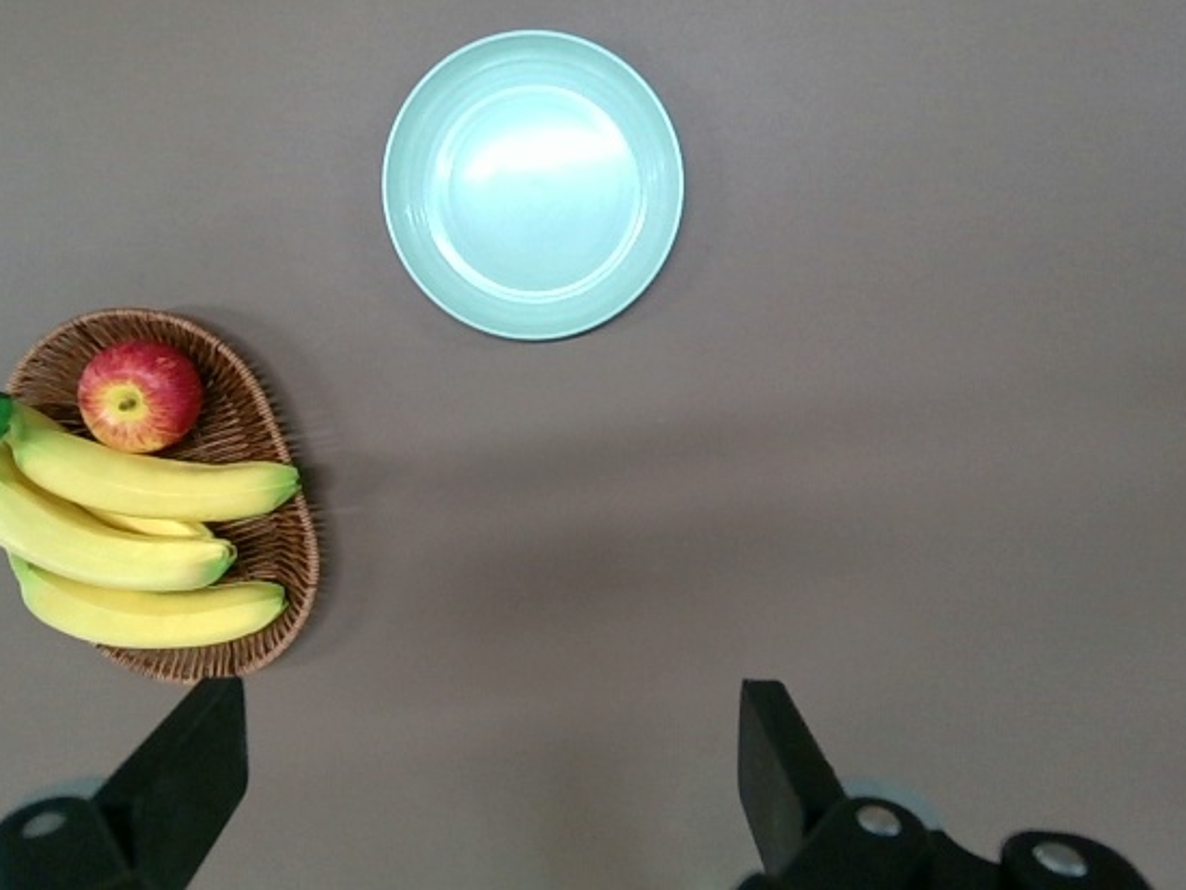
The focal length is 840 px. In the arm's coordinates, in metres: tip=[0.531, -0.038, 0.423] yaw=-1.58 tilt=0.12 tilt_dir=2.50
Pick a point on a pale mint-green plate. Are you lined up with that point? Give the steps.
Pale mint-green plate: at (531, 186)
Where the gripper would land: (576, 359)
Gap right in the picture ≈ -0.030 m
Gap up in the picture ≈ 0.118 m
Picture right, in the arm's axes = (cos(yaw), sin(yaw)) = (cos(-1.58), sin(-1.58)) = (-0.009, -1.000)
Picture up, in the arm's axes = (-sin(yaw), cos(yaw)) = (1.000, -0.009)
Move = gap right · picture right + gap up · picture up = -0.030 · (-0.009, -1.000) + 0.118 · (1.000, -0.009) = (0.118, 0.029) m
Target = tip + move = (0.531, -0.038) + (0.118, 0.029) = (0.649, -0.009) m
Distance to move = √(0.118² + 0.029²) = 0.122 m
Lined up (within 0.02 m)? 0.122 ≥ 0.02, so no
